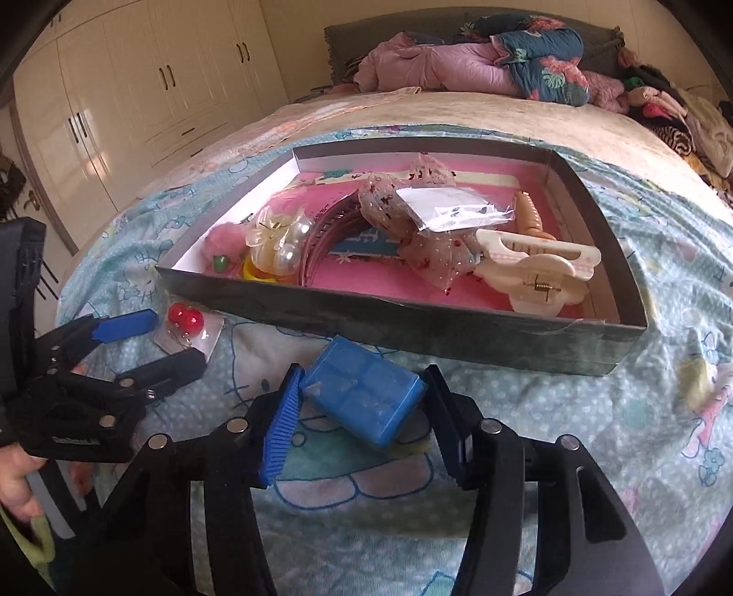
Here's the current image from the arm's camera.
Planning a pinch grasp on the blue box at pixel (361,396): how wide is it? Approx. 1.2 inches
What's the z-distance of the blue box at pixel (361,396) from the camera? Approx. 3.9 inches
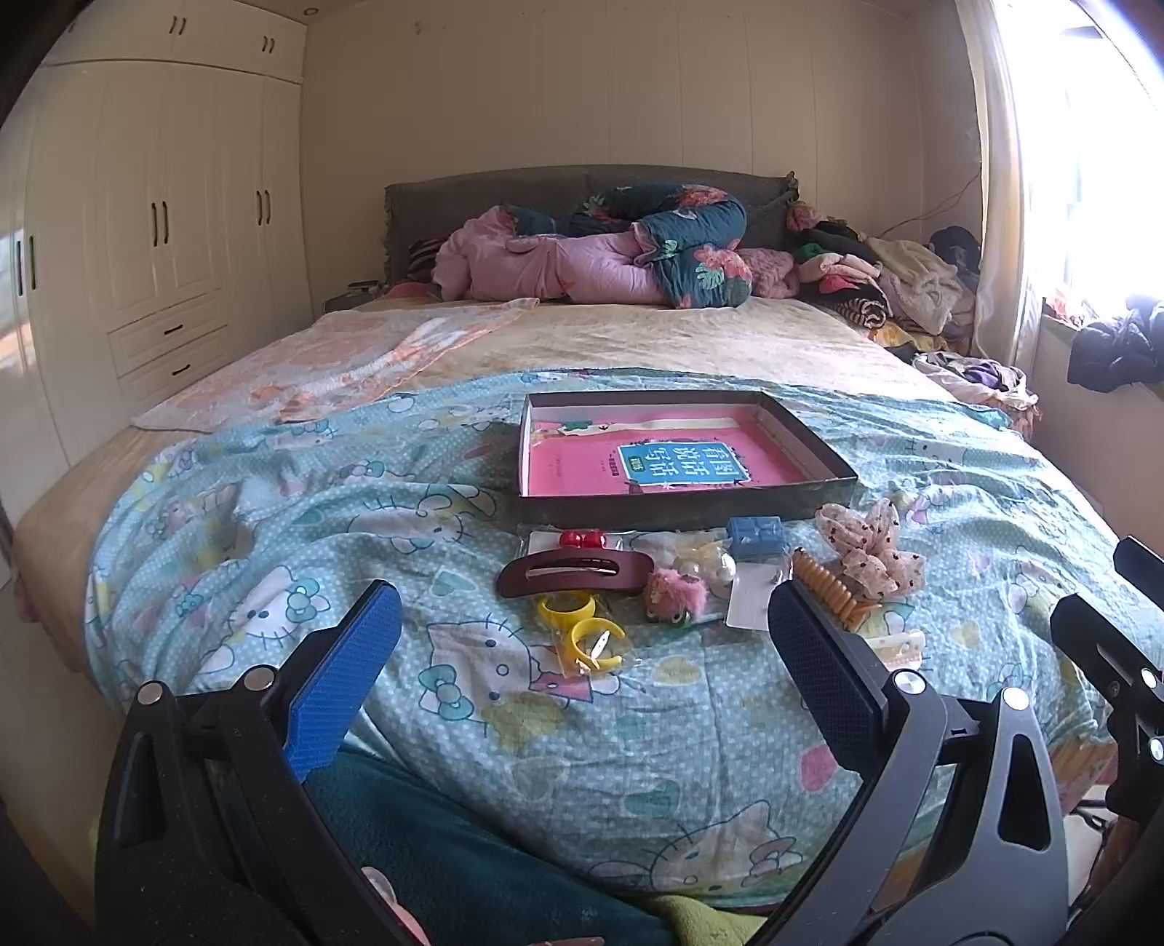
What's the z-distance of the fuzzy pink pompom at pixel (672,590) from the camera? Approx. 10.4 inches
